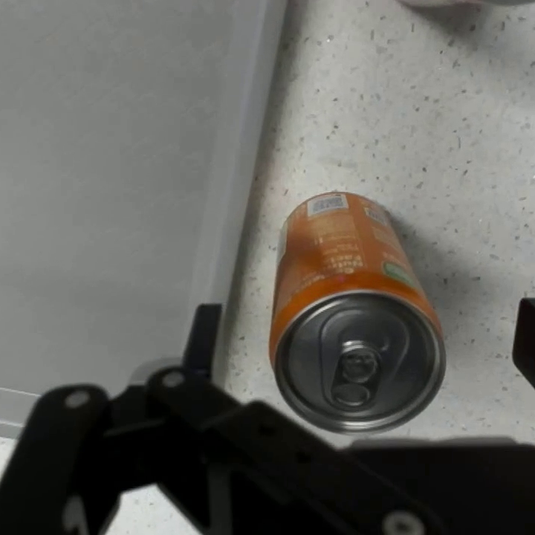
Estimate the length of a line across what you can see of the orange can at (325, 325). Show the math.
True span ≈ 5.2 cm
Edge pixels: (270, 352), (417, 281)
Span in the image = √((417 - 270)² + (352 - 281)²) = 163 px
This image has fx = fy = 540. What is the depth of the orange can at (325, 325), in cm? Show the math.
Distance = focal length · true span / span in the image = 540 · 5.2 / 163 = 17.2 cm
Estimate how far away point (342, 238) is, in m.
0.20
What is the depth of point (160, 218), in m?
0.26
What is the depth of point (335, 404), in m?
0.18
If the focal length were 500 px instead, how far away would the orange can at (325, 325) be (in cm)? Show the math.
Distance = focal length · true span / span in the image = 500 · 5.2 / 163 = 16.0 cm
